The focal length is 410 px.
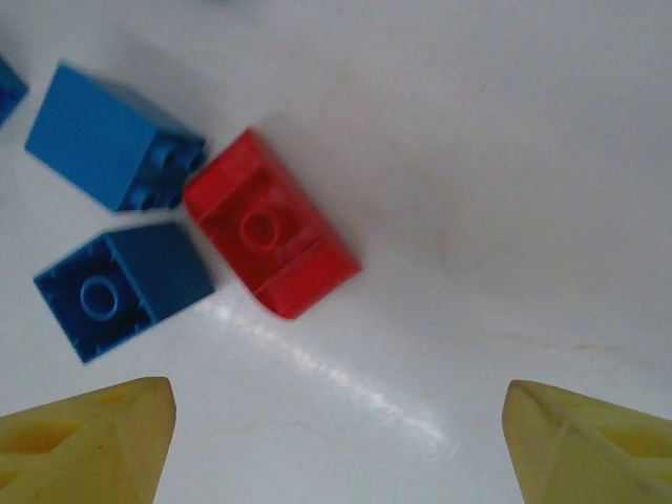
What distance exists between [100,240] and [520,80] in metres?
0.139

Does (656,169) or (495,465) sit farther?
(495,465)

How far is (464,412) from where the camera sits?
152 mm

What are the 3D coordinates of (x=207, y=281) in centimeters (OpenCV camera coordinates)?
(-4.9, 1.1, 15.8)

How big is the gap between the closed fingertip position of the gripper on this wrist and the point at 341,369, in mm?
65

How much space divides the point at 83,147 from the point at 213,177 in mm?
41

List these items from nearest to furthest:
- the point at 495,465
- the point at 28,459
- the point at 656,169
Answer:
the point at 28,459
the point at 656,169
the point at 495,465

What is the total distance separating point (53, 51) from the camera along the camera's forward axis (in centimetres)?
15.9

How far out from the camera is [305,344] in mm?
159

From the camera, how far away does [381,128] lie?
0.465 feet

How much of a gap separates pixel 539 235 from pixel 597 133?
1.43 inches

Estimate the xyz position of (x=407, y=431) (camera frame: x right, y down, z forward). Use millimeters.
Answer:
(28, 69, 157)

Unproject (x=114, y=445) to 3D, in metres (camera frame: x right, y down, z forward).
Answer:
(-0.038, 0.034, 0.072)

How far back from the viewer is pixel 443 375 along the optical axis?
151 mm

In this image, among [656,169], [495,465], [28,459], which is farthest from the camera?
[495,465]

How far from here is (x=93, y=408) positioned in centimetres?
7.5

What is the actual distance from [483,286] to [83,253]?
0.130m

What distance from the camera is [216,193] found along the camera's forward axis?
0.442ft

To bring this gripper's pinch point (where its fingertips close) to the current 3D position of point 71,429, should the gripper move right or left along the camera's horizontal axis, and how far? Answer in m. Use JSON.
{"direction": "left", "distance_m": 0.046}

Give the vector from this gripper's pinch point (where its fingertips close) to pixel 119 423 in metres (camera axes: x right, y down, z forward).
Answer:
(-0.039, -0.003, -0.021)

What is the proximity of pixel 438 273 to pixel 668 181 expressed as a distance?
77mm

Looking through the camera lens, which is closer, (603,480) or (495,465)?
(603,480)

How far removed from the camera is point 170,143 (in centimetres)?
13.2

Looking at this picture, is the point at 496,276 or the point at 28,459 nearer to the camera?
the point at 28,459

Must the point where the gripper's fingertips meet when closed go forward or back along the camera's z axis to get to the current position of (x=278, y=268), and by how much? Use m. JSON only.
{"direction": "forward", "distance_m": 0.041}

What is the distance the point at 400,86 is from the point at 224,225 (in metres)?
0.075

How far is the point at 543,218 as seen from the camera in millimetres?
137
